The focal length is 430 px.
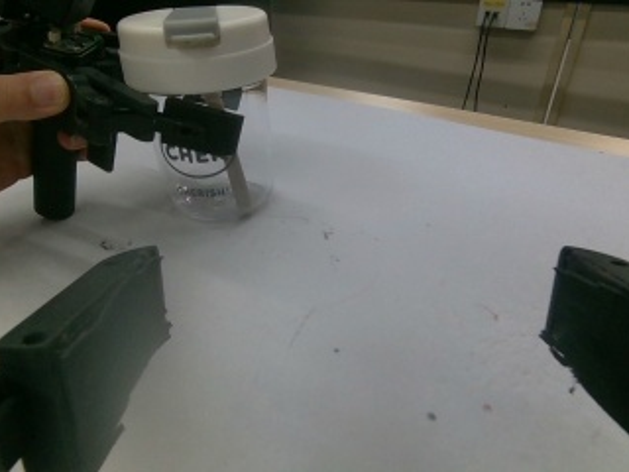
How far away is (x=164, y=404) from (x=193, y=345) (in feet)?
0.098

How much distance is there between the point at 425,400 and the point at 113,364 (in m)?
0.127

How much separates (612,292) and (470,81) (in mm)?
1478

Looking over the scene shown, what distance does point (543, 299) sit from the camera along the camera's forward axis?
0.210m

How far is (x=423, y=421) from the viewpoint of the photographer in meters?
0.157

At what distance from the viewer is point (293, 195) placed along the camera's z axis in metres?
0.298

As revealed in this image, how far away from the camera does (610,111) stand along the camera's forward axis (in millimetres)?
1258

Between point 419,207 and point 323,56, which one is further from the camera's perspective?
point 323,56

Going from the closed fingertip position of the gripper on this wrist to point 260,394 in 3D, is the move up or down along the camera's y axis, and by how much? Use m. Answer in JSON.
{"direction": "down", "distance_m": 0.056}

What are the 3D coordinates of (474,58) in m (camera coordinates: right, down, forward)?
(0.510, -0.567, 1.353)

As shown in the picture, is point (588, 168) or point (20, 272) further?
point (588, 168)

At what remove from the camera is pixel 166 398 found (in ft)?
0.546

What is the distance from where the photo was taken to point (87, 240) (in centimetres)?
25.6

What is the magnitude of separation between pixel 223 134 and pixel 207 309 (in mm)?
88

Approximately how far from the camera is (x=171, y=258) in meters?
0.241

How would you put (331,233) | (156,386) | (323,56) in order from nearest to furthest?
(156,386) → (331,233) → (323,56)

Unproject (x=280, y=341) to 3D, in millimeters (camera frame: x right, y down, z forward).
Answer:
(-15, 47, 190)

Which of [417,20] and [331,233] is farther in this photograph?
[417,20]

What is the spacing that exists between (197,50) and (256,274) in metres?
0.114

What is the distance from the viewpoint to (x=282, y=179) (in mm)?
317

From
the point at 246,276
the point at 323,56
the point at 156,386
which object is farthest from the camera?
the point at 323,56

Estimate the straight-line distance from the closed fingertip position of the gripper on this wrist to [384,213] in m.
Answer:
0.171

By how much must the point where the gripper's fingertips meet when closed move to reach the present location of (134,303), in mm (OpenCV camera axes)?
(-42, 6, -34)

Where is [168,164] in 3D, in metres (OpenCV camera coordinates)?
(-0.084, -0.041, 0.245)

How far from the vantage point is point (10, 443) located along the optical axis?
0.191ft

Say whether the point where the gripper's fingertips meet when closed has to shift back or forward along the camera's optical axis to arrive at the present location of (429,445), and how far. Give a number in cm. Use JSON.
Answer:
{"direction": "forward", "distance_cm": 3.7}

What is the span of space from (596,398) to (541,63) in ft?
4.810
